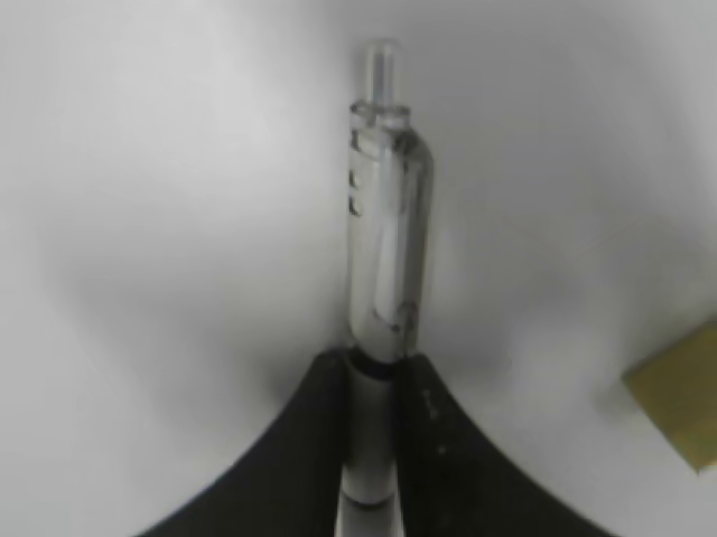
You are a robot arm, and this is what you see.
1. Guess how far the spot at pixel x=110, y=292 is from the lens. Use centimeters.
11.6
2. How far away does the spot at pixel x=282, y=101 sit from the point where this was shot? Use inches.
4.0
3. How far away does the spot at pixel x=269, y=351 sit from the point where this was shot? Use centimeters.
12.2
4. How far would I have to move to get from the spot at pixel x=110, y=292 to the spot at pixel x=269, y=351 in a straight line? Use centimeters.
3.5
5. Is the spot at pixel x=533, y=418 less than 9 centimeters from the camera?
No.
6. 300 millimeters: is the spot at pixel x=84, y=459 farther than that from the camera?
No.
